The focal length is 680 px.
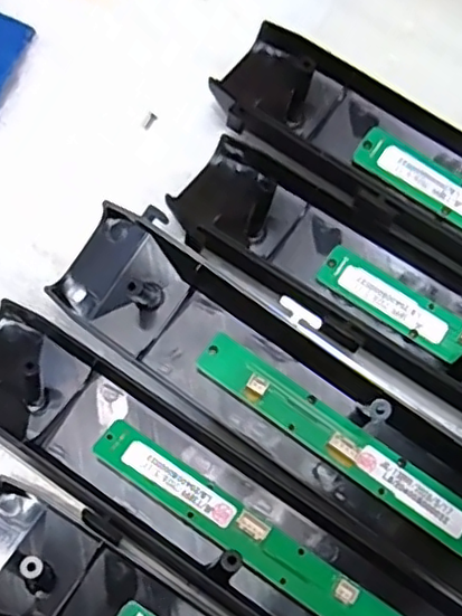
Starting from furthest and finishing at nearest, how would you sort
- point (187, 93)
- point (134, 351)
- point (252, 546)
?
point (187, 93)
point (134, 351)
point (252, 546)

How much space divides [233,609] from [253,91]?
228mm

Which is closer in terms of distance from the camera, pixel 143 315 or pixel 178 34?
pixel 143 315

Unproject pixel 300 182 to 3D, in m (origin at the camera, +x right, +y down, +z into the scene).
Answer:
(0.030, -0.054, 0.312)

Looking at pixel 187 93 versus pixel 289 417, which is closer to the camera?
pixel 289 417

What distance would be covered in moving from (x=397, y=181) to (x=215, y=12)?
4.69 inches

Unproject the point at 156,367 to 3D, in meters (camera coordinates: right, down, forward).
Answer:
(-0.032, 0.026, 0.285)

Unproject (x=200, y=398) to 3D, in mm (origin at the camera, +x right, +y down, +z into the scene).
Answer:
(-13, 39, 283)

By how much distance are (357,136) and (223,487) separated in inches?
6.67

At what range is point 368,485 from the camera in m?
0.27

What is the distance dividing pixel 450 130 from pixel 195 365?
0.16 metres

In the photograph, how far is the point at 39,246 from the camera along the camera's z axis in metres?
0.31

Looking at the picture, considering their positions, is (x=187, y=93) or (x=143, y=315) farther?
(x=187, y=93)

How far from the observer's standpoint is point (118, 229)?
0.963 ft

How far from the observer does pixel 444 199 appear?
0.31 m

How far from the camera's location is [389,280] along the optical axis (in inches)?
11.75

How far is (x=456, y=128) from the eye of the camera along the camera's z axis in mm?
334

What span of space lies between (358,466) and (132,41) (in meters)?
0.23

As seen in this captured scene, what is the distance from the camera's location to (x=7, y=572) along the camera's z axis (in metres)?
0.25

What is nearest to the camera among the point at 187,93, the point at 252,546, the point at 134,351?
the point at 252,546

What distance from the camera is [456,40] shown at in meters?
0.35

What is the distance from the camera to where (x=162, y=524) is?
0.870 feet

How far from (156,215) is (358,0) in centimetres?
15.5
